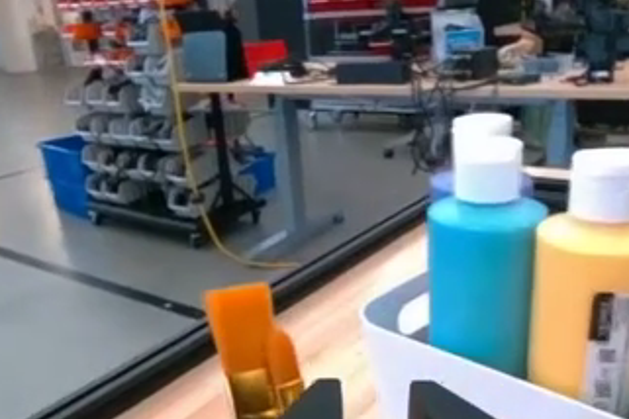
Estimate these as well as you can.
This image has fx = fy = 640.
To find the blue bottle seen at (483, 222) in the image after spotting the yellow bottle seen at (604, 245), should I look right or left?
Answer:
left
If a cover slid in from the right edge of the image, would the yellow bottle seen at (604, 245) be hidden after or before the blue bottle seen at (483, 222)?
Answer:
before
